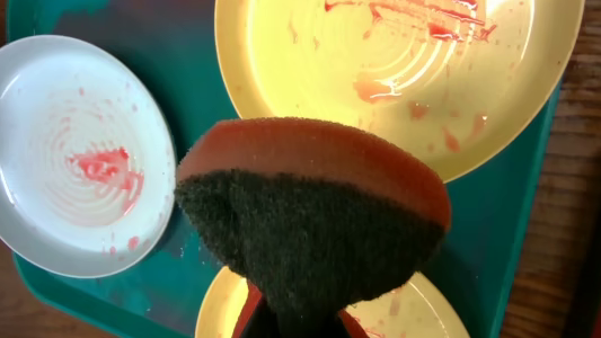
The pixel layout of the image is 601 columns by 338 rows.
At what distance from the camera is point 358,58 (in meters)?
0.213

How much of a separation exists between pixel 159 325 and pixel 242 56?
23.5cm

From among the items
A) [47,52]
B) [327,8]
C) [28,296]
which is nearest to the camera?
[327,8]

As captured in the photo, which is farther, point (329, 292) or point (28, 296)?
point (28, 296)

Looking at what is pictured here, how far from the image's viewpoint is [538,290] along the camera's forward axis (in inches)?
8.12

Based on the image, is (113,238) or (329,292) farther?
(113,238)

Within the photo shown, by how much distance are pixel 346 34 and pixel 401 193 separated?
166mm

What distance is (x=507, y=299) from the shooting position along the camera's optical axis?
212 millimetres

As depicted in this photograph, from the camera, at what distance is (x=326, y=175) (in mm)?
67

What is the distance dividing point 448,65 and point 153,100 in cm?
19.7

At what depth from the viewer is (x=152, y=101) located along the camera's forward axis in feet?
0.867

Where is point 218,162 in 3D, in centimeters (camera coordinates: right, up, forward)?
(-1.6, 0.1, 7.2)

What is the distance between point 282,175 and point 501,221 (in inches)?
7.09

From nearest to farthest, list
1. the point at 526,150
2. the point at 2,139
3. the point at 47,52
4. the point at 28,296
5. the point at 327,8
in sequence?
the point at 526,150, the point at 327,8, the point at 47,52, the point at 2,139, the point at 28,296

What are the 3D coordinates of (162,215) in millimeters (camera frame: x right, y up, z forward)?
(-106, -36, 279)

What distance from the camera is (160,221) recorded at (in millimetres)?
281

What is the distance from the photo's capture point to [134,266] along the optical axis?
1.021ft

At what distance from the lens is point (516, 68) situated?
0.182 metres

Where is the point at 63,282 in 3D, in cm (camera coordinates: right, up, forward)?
(-22.9, -11.0, 34.6)

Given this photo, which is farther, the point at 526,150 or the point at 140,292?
the point at 140,292

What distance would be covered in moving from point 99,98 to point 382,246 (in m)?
0.285

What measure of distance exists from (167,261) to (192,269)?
0.025 m

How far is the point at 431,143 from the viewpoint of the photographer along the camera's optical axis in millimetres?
207
